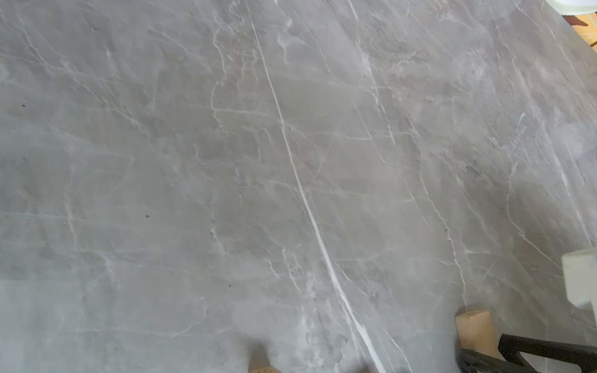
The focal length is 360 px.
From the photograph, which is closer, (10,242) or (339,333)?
(10,242)

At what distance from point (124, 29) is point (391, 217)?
0.221 m

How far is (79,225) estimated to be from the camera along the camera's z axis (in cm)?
20.5

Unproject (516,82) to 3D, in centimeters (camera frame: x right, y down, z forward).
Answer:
(23.7, -10.5, 37.4)

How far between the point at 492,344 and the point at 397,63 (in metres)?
0.237

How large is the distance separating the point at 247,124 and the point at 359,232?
0.360 ft

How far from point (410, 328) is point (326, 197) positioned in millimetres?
113

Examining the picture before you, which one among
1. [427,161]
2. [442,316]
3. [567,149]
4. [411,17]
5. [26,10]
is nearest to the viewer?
[26,10]

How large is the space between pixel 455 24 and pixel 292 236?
274 mm

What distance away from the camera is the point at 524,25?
1.326ft

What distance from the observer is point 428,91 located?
0.323m

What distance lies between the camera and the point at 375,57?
31.0 cm

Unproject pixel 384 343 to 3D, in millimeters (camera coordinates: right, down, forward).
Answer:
(63, 107, 250)

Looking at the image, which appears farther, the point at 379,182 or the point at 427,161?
the point at 427,161

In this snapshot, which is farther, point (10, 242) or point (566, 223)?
point (566, 223)

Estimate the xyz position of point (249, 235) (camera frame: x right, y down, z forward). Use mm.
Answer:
(-31, 31, 236)

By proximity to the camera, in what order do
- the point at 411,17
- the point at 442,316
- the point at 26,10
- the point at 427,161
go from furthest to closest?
the point at 411,17 → the point at 427,161 → the point at 442,316 → the point at 26,10

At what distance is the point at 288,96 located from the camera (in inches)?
10.67

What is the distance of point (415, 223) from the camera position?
0.929ft

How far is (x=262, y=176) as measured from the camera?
24.9 cm

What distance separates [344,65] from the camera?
0.296 meters

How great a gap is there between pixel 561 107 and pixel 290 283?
1.232 feet

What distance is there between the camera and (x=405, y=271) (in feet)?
0.884
